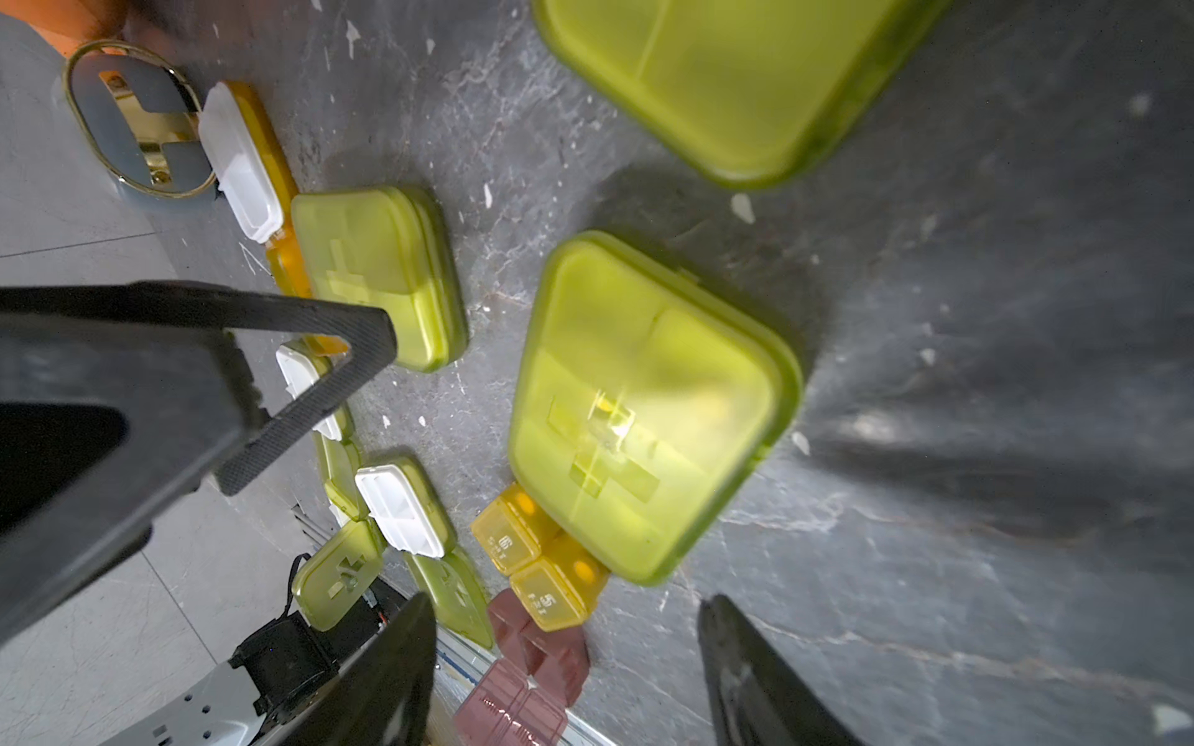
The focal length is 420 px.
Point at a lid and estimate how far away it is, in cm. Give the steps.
Pixel: (657, 397)
Opposite edges: (531, 322), (737, 487)
Size in the image = sqrt((737 - 531)^2 + (487 - 322)^2) = 264 px
Actual size ≈ 6.9 cm
Depth = focal length * actual size / size in the image = 420 * 6.9 / 264 = 11.0 cm
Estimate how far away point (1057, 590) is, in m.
0.09
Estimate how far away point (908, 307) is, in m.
0.08
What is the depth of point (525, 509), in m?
0.18
